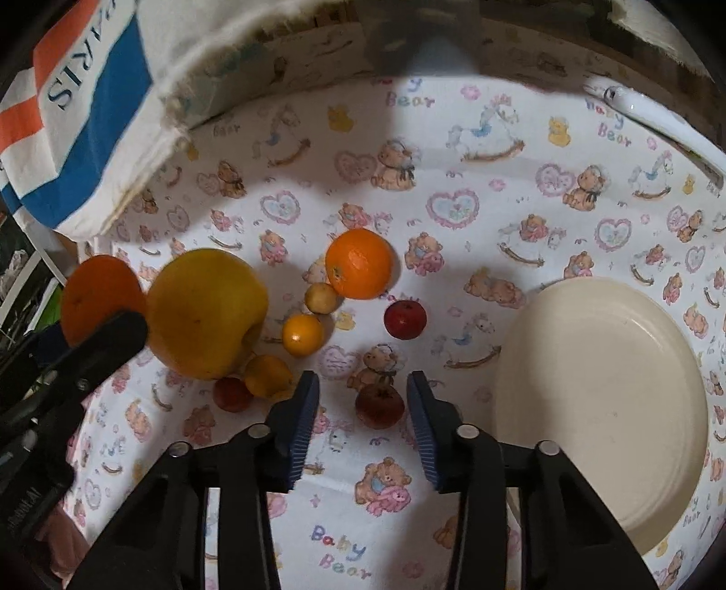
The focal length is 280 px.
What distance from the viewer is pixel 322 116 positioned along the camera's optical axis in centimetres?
14.1

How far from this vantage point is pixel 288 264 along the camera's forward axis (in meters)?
0.238

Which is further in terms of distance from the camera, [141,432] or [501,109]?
[141,432]

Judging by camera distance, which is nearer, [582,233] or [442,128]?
[442,128]

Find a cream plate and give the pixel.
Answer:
(599, 400)

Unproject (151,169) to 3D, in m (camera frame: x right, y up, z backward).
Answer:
(-0.134, 0.087, -0.123)

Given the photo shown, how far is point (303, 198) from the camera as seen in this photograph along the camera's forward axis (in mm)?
195

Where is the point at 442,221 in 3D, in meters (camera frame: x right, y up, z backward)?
(0.056, 0.060, -0.185)

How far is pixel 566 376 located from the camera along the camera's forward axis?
0.136 meters

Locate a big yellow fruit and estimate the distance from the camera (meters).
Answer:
[207,313], 0.132 meters

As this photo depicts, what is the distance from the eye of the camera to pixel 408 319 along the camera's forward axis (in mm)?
170

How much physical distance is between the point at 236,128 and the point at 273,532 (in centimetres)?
26.3

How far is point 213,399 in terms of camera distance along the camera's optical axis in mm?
160

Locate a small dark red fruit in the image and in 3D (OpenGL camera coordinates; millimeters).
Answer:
[379,405], at (8, -51, -138)

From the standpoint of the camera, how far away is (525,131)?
0.117 meters

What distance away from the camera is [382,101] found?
0.420 feet

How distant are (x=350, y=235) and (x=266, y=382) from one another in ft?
0.361

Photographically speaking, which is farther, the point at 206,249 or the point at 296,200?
the point at 296,200

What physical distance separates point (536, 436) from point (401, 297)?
0.134 meters

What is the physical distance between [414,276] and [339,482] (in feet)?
0.506
